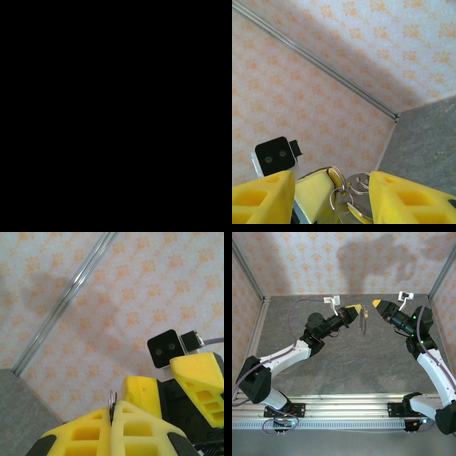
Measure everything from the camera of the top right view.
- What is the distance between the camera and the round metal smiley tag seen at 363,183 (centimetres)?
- 14.4 cm
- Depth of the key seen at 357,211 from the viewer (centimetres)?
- 13.2 cm
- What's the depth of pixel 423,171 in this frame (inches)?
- 23.1 in
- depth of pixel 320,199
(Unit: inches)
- 5.5 in
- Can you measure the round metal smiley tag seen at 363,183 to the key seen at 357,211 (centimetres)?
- 2.0 cm
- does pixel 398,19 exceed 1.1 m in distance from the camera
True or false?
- false
